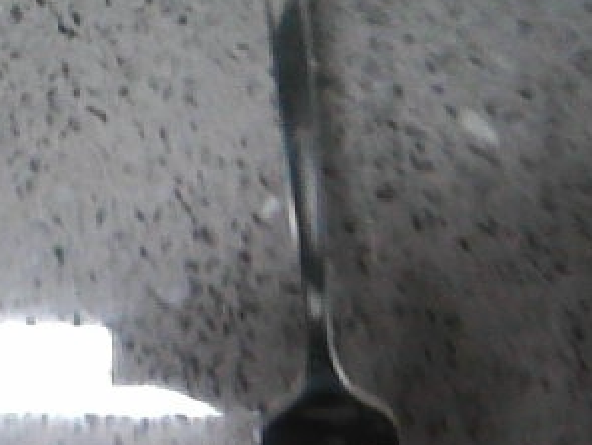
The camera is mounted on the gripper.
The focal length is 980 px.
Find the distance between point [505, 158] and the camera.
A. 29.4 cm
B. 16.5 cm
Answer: B
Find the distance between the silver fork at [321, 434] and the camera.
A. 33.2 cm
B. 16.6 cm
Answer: B
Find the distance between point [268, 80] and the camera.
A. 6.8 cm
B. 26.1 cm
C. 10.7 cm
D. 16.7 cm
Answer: D
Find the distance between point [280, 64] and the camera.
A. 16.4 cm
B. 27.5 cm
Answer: A
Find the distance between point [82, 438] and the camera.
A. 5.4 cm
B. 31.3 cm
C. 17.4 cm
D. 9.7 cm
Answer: C
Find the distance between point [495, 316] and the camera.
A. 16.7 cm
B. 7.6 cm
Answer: A
